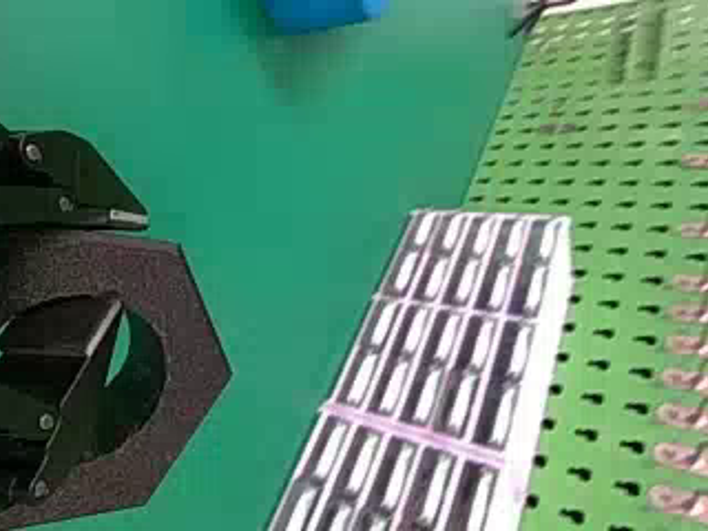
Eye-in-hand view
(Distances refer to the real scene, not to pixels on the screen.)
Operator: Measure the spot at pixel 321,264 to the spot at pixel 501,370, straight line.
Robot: Roughly 9.2 inches.
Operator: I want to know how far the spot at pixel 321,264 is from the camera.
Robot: Roughly 21.9 inches.
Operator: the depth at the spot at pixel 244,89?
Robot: Roughly 16.6 inches.
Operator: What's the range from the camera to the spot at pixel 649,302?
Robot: Roughly 27.0 inches.
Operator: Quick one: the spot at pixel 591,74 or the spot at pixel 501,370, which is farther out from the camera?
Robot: The spot at pixel 591,74.
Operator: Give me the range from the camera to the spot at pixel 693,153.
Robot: Roughly 32.2 inches.
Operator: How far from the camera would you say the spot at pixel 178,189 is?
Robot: Roughly 14.7 inches.
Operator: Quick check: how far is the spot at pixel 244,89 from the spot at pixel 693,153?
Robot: Roughly 30.7 inches.
